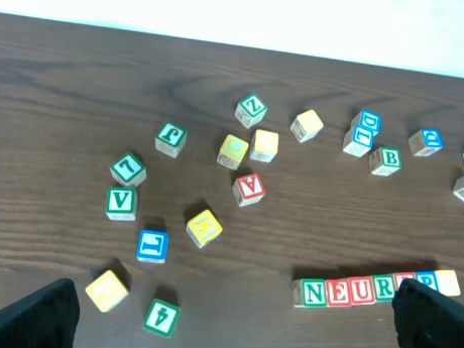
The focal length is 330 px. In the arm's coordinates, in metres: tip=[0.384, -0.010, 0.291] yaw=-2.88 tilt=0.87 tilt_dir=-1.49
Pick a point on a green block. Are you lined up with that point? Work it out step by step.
Green block: pixel (382, 280)
Spot straight below the gripper: (177, 313)
Offset right in the picture: about 0.240 m
Offset up in the picture: about 0.038 m
Picture right, in the arm's axes = (cos(yaw), sin(yaw)) = (cos(-2.88), sin(-2.88)) = (-0.966, -0.259)
Picture up, in the arm's axes = (-sin(yaw), cos(yaw)) = (0.259, -0.966)
Move = offset right * picture right + offset up * picture up = 0.240 * (-0.966, -0.259) + 0.038 * (0.259, -0.966) = (-0.222, -0.099) m
Target = tip + move = (0.384, -0.010) + (-0.222, -0.099) = (0.162, -0.109) m
Distance to move = sqrt((-0.222)^2 + (-0.099)^2) = 0.243 m
Lined up (within 0.02 m)? 0.243 >= 0.02, so no
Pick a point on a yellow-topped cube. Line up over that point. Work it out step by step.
Yellow-topped cube: pixel (106, 291)
Spot straight below the gripper: (177, 313)
Offset right in the picture: about -0.073 m
Offset up in the picture: about 0.020 m
Picture right, in the arm's axes = (cos(yaw), sin(yaw)) = (cos(-2.88), sin(-2.88)) = (-0.966, -0.259)
Picture up, in the arm's axes = (-sin(yaw), cos(yaw)) = (0.259, -0.966)
Move = offset right * picture right + offset up * picture up = -0.073 * (-0.966, -0.259) + 0.020 * (0.259, -0.966) = (0.076, 0.000) m
Target = tip + move = (0.384, -0.010) + (0.076, 0.000) = (0.460, -0.010) m
Distance to move = sqrt(0.076^2 + 0.000^2) = 0.076 m
Lined up already (within 0.02 m)? 0.076 >= 0.02, so no
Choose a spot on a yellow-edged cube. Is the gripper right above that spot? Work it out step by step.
Yellow-edged cube: pixel (234, 147)
Spot straight below the gripper: (177, 313)
Offset right in the picture: about 0.057 m
Offset up in the picture: about 0.196 m
Picture right, in the arm's axes = (cos(yaw), sin(yaw)) = (cos(-2.88), sin(-2.88)) = (-0.966, -0.259)
Picture up, in the arm's axes = (-sin(yaw), cos(yaw)) = (0.259, -0.966)
Move = offset right * picture right + offset up * picture up = 0.057 * (-0.966, -0.259) + 0.196 * (0.259, -0.966) = (-0.004, -0.204) m
Target = tip + move = (0.384, -0.010) + (-0.004, -0.204) = (0.380, -0.214) m
Distance to move = sqrt((-0.004)^2 + (-0.204)^2) = 0.204 m
Lined up (within 0.02 m)? 0.204 >= 0.02, so no
